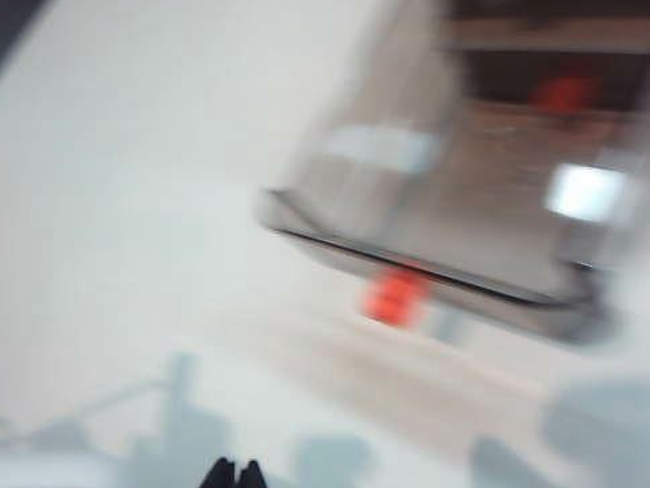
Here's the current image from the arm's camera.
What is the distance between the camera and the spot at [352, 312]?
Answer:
31.5 centimetres.
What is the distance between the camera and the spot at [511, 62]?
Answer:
29.8 centimetres.
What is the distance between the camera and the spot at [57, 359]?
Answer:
41.8 centimetres.
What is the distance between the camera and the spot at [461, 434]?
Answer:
26.1 centimetres.
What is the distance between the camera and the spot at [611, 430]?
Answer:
23.5 centimetres.
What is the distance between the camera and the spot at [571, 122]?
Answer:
30.2 centimetres.
